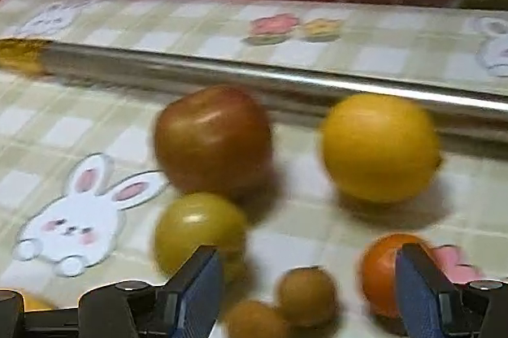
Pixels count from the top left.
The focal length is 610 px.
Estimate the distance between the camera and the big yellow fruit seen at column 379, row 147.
about 28.9 cm

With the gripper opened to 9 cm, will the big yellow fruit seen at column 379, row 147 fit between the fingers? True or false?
true

